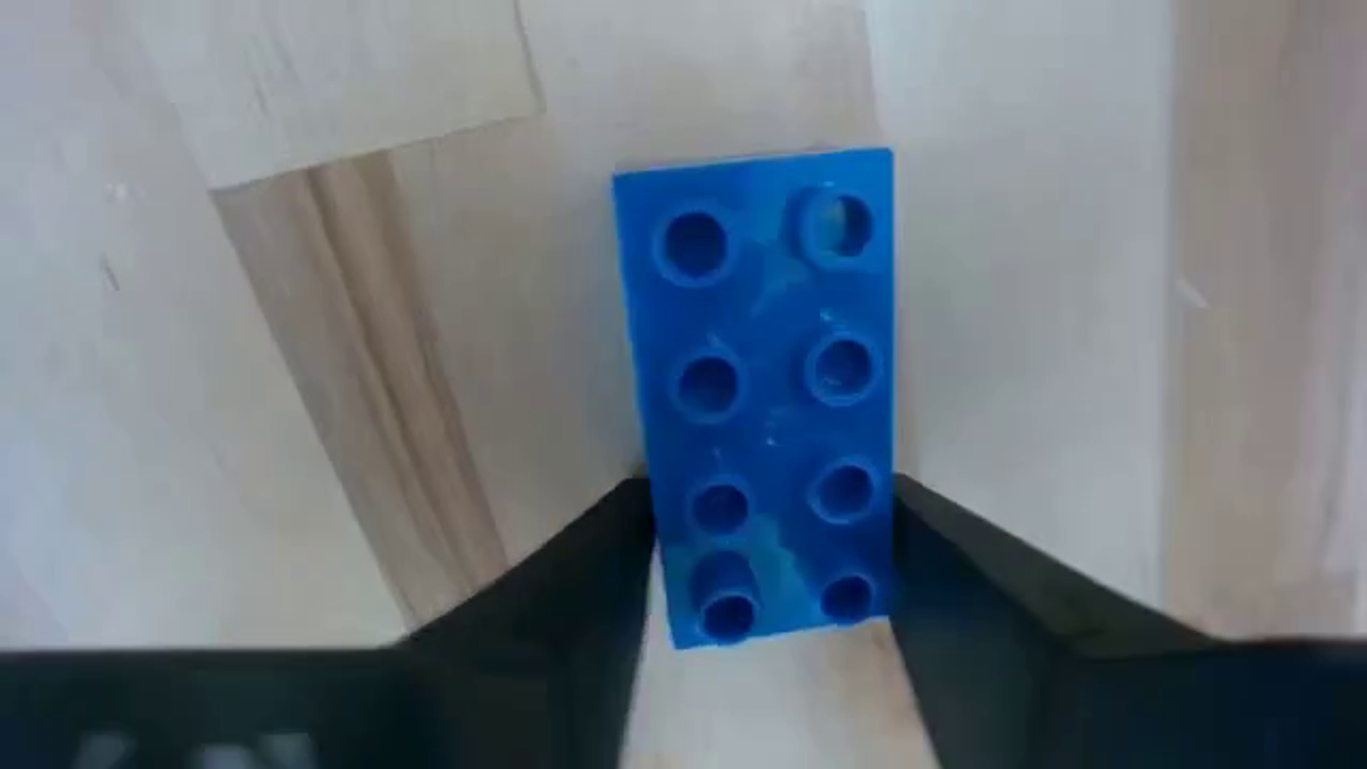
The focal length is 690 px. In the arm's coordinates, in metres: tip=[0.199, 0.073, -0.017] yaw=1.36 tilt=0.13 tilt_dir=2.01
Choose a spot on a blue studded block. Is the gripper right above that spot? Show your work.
Blue studded block: at (761, 366)
Where the gripper would land: (760, 505)
Gap right in the picture ≈ -0.005 m
Gap up in the picture ≈ 0.027 m
Picture right, in the arm's axes = (cos(yaw), sin(yaw)) = (cos(1.36), sin(1.36)) = (0.209, 0.978)
Picture up, in the arm's axes = (-sin(yaw), cos(yaw)) = (-0.978, 0.209)
Move = gap right × picture right + gap up × picture up = -0.005 × (0.209, 0.978) + 0.027 × (-0.978, 0.209) = (-0.027, 0.001) m
Target = tip + move = (0.199, 0.073) + (-0.027, 0.001) = (0.172, 0.074) m
Distance to move = √((-0.027)² + 0.001²) = 0.027 m
Lined up (within 0.02 m)? 0.027 ≥ 0.02, so no
